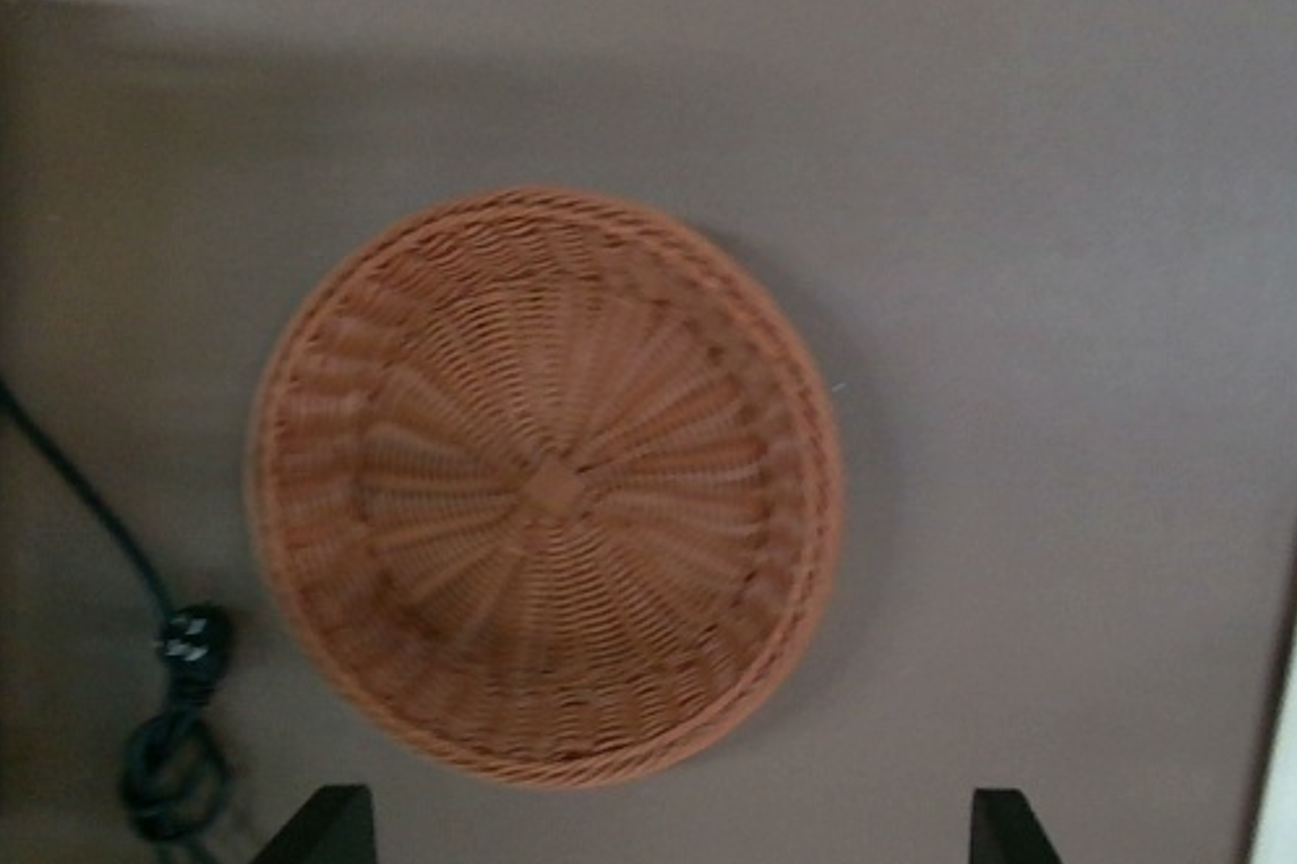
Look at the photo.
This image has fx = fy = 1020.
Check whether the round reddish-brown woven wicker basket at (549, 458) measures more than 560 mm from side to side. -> no
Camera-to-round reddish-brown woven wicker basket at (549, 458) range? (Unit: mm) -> 525
